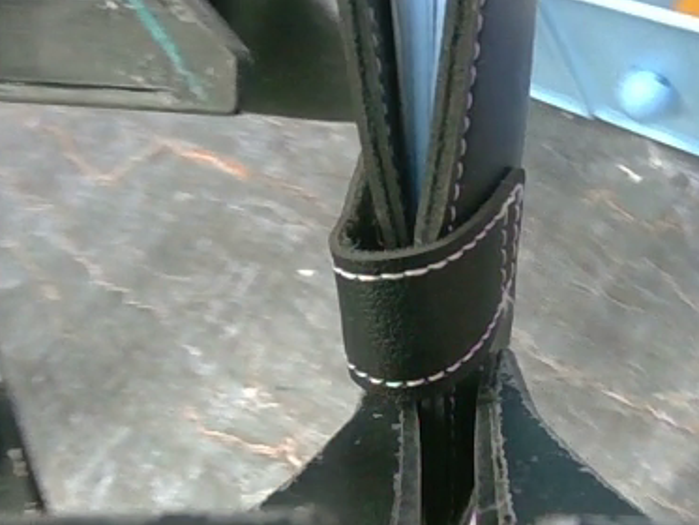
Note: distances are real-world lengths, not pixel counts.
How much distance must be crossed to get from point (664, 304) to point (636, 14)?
0.101m

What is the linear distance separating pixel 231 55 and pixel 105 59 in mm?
28

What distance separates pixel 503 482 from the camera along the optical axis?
8.3 centimetres

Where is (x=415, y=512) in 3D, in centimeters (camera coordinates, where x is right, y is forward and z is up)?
(0.7, 7.9, -2.5)

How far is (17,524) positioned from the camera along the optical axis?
36mm

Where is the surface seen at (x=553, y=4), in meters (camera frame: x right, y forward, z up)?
(0.071, 0.274, 0.089)

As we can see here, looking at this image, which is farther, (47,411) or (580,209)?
(47,411)

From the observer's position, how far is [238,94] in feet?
0.518

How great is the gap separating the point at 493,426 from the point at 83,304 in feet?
1.239

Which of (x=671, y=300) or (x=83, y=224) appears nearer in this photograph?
(x=671, y=300)

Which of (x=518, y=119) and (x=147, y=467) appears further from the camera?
(x=147, y=467)

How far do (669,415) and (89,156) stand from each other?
38.0cm

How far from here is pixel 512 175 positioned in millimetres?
108

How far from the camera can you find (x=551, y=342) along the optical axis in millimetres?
293

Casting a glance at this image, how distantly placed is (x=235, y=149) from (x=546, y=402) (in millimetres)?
234

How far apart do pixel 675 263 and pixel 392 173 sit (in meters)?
0.215

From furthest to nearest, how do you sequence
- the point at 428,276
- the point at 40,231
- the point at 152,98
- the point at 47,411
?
the point at 40,231 > the point at 47,411 > the point at 152,98 > the point at 428,276

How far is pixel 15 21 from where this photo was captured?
0.577ft

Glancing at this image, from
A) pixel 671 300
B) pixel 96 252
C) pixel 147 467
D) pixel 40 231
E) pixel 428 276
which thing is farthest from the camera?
pixel 40 231

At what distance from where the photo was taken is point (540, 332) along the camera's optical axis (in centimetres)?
29.8

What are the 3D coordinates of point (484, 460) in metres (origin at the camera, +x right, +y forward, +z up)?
(0.016, 0.092, -0.023)

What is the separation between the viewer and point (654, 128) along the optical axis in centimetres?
30.1

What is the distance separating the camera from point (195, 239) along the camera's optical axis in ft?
1.394
